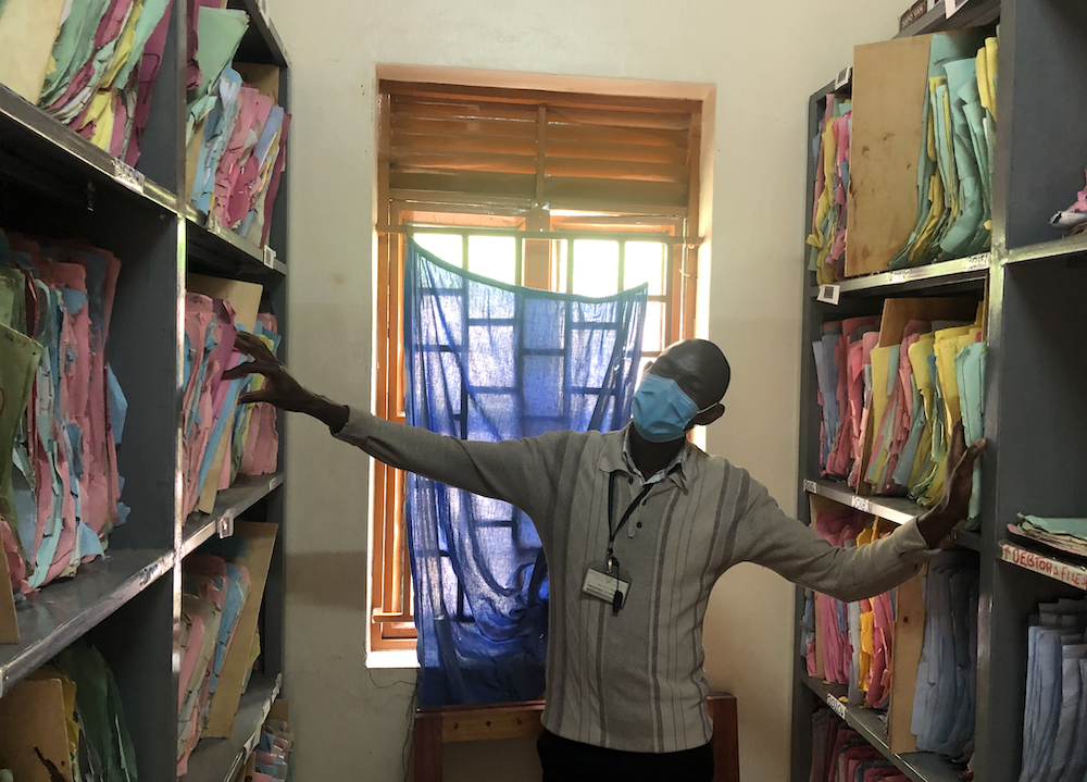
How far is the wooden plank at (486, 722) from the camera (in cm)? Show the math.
Opposite edges: (443, 726), (540, 718)
Real size ≈ 26.3 cm
Size in the image = √((540 − 443)² + (726 − 718)²) = 97 px
Focal length ≈ 780 px
Depth = focal length × real size ÷ size in the image = 780 × 26.3 ÷ 97 = 211.5 cm
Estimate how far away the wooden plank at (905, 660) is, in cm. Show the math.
Opposite edges: (912, 578), (900, 753)
Real size ≈ 37.6 cm
Size in the image = √((912 − 900)² + (753 − 578)²) = 175 px
Depth = focal length × real size ÷ size in the image = 780 × 37.6 ÷ 175 = 167.6 cm
